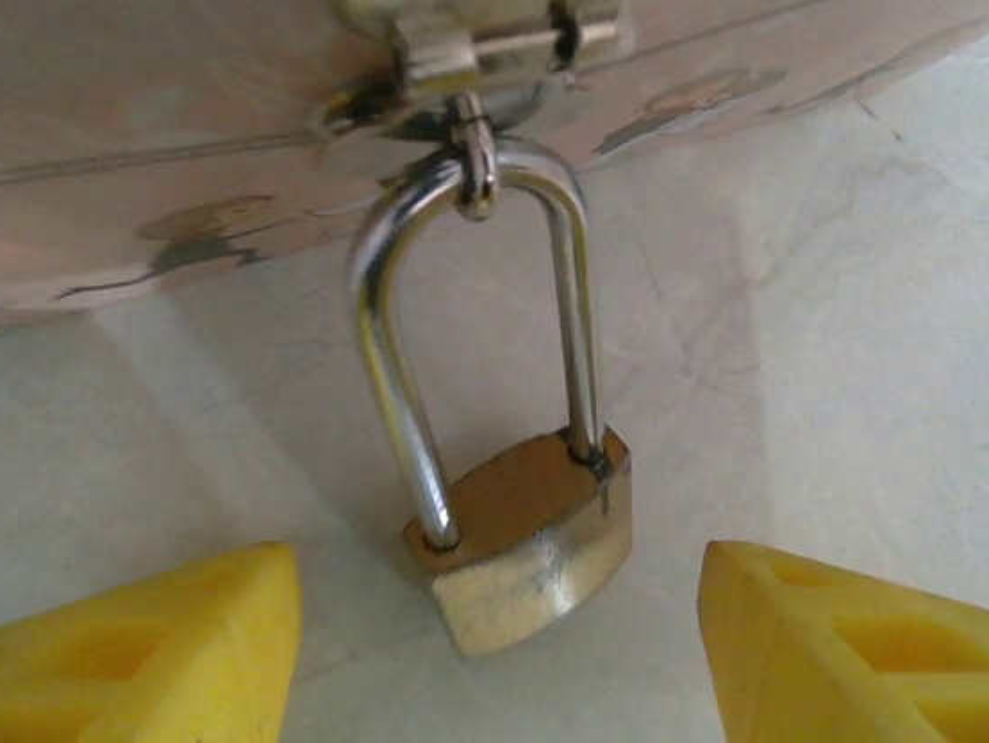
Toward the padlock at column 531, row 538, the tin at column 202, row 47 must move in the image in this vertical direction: down.
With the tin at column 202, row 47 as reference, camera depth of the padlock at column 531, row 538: farther.
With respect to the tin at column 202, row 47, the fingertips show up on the right side of the frame.
